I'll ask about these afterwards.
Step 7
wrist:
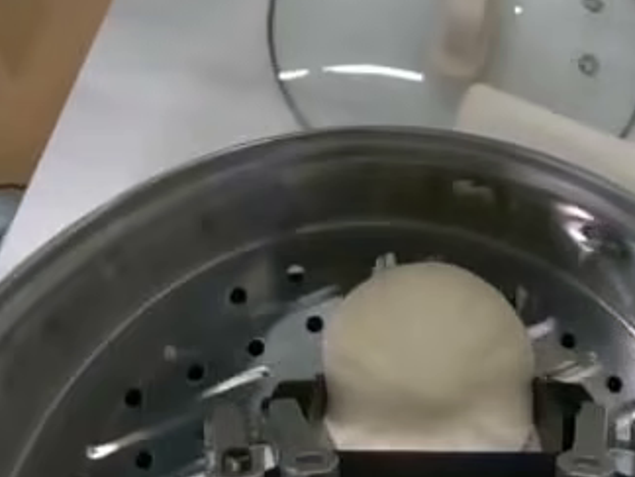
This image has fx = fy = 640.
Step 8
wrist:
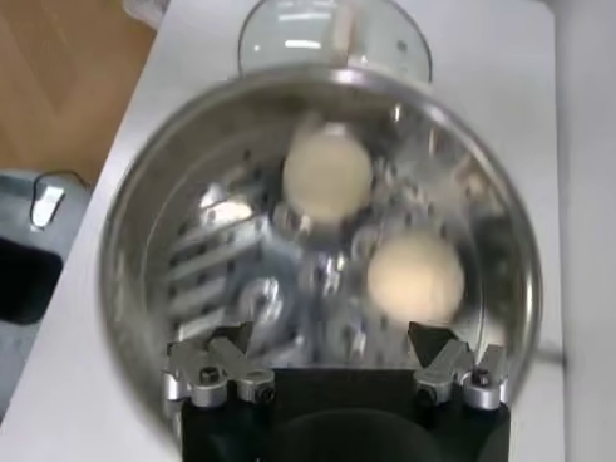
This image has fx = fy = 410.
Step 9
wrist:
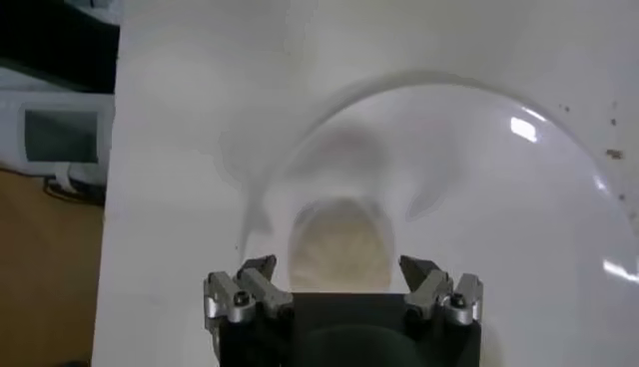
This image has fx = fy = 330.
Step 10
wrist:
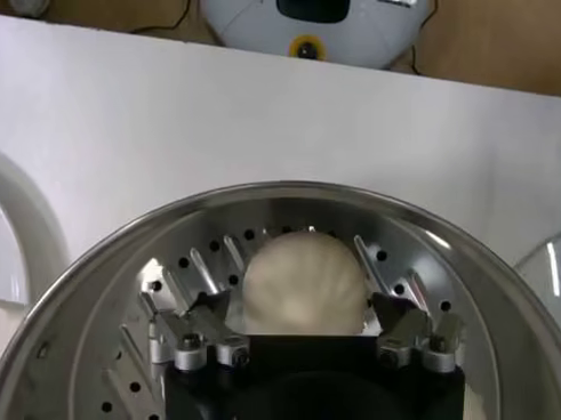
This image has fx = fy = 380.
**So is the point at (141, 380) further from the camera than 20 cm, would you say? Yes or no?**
yes

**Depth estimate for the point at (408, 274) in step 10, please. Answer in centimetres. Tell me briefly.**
24.5 cm or so.

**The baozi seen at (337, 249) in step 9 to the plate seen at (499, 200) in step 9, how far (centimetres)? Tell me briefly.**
Straight line: 14.6 cm.

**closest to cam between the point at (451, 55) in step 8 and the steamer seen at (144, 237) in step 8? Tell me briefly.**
The steamer seen at (144, 237) in step 8 sits closer.

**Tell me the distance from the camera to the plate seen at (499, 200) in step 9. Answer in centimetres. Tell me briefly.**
28.1 cm from the camera.

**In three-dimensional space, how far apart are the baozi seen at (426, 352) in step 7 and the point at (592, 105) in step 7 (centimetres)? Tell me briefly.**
Somewhere around 29.9 cm.

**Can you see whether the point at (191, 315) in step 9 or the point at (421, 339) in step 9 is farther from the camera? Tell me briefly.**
My answer is the point at (191, 315) in step 9.

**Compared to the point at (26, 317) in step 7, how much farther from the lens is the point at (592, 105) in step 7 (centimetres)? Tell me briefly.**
Around 22.9 cm deeper.

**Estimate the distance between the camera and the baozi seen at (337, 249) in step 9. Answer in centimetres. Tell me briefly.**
Approximately 27.5 cm.

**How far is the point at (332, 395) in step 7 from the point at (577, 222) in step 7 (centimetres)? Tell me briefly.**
It comes to 10.6 cm.

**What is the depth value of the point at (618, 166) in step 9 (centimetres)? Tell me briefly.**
29.3 cm.

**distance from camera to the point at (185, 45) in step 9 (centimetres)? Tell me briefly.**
Maybe 29.1 cm.

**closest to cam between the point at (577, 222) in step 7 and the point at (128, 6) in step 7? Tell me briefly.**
It's the point at (577, 222) in step 7.

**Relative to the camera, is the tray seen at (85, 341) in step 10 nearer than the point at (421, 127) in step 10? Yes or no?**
yes

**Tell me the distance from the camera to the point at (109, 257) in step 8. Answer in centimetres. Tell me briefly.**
It's 26.9 cm away.

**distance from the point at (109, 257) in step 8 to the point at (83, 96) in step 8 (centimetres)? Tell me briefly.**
Just about 137.0 cm.

